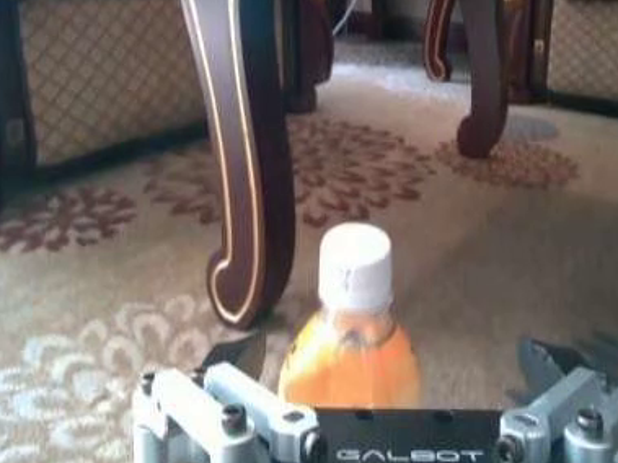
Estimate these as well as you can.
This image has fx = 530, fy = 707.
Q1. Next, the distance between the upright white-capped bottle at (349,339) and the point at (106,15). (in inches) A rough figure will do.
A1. around 33 inches

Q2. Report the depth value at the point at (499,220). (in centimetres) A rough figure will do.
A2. around 82 centimetres

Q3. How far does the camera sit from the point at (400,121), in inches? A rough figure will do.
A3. around 51 inches

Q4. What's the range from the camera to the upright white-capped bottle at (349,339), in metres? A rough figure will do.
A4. around 0.22 metres

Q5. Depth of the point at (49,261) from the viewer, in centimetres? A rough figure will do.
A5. around 74 centimetres

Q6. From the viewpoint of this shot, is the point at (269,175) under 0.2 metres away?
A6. no

